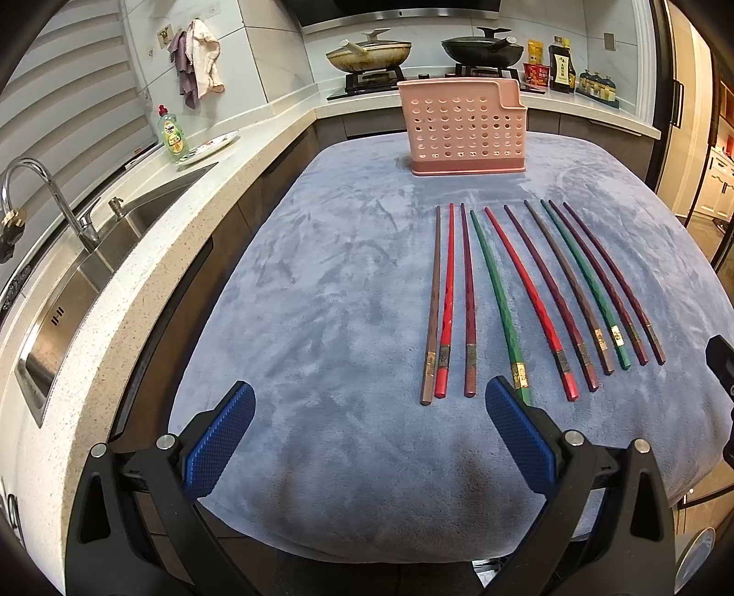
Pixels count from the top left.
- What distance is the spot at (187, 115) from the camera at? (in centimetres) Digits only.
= 70.1
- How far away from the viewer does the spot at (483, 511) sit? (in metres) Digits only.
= 0.121
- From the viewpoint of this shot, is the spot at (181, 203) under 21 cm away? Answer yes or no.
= No
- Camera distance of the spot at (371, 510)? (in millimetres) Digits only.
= 137
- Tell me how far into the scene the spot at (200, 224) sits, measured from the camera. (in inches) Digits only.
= 12.6
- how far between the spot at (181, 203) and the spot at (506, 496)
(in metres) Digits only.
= 0.523
